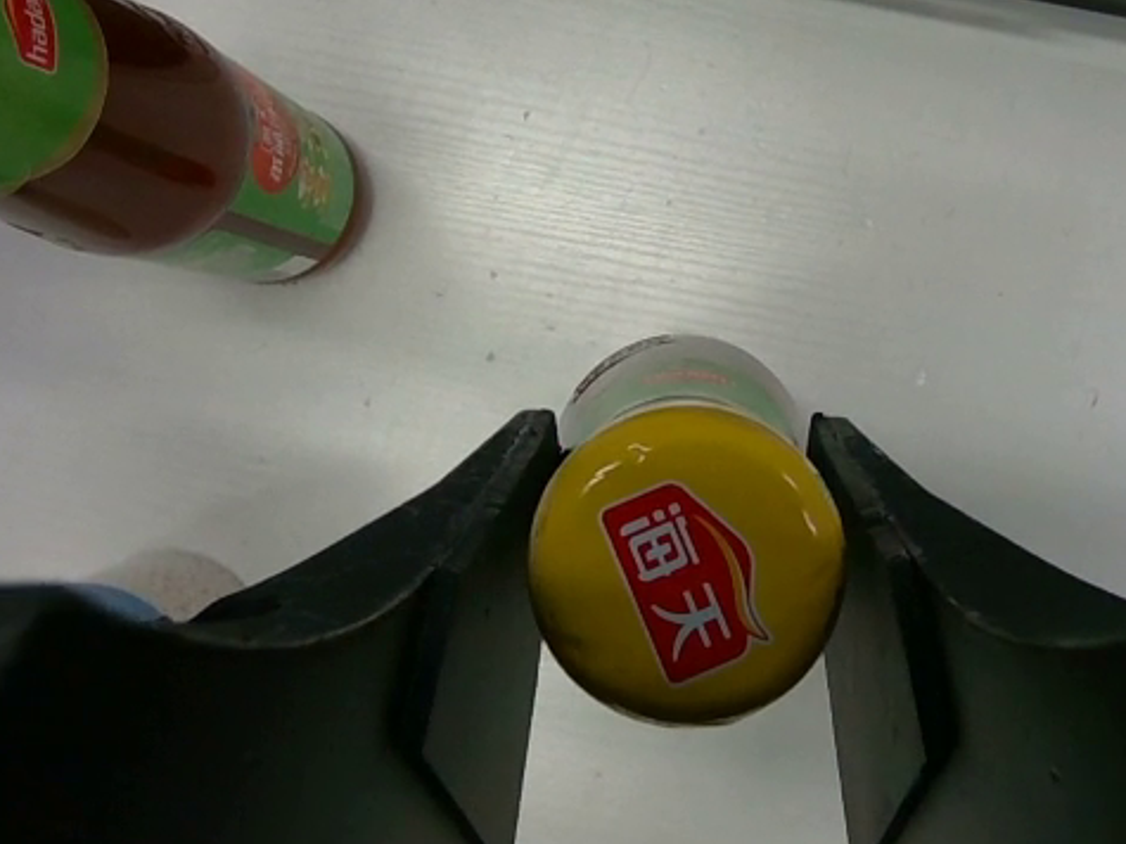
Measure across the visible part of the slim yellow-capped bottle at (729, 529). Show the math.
Physical span: about 3.1 cm
Endpoints: (534, 529), (840, 529)
Span in pixels = 840 - 534 = 306 px
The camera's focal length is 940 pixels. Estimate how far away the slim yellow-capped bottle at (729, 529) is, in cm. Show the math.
Distance = focal length * physical span / span in pixels = 940 * 3.1 / 306 = 9.5 cm
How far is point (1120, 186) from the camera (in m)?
0.286
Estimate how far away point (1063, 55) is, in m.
0.288
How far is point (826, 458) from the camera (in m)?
0.125
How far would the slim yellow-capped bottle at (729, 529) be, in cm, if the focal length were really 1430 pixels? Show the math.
Distance = focal length * physical span / span in pixels = 1430 * 3.1 / 306 = 14.5 cm
